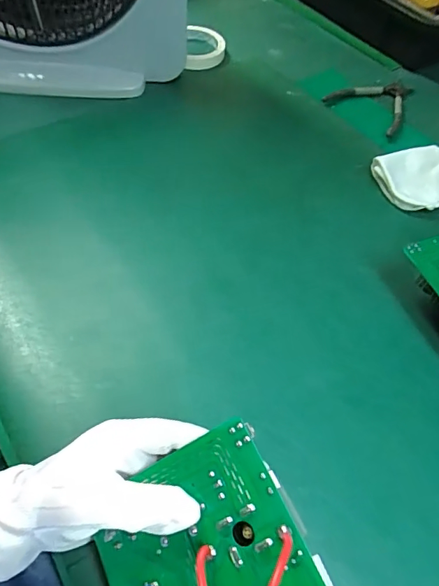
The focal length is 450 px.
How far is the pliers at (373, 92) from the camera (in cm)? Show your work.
Edge pixels: (326, 95), (397, 135)
Real size across the view ≈ 11.3 cm
Size in pixels = √((397 - 326)² + (135 - 95)²) = 81 px
Depth = focal length · real size / size in pixels = 450 · 11.3 / 81 = 62.8 cm
